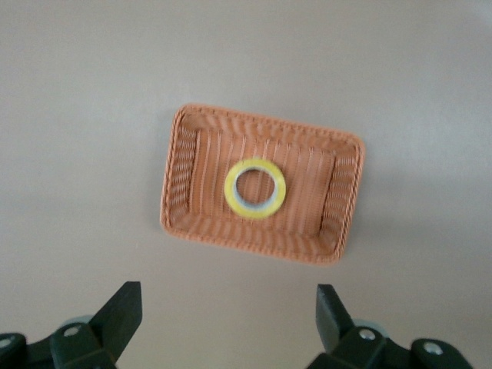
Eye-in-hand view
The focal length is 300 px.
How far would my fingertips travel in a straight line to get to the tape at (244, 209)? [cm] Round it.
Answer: 41
